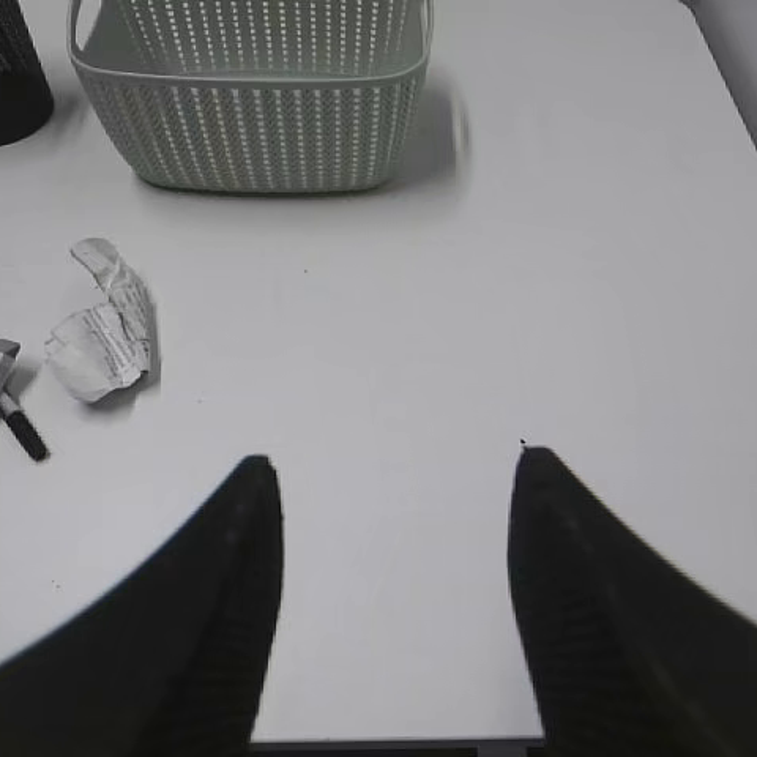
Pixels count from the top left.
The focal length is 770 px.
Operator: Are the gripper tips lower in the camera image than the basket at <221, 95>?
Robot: Yes.
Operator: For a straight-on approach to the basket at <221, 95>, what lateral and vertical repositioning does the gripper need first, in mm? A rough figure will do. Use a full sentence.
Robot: For a straight-on approach to the basket at <221, 95>, shift the end effector 90 millimetres to the left and 25 millimetres up.
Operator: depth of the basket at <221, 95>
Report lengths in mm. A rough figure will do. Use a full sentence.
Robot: Relative to the camera, the basket at <221, 95> sits at a depth of 416 millimetres.
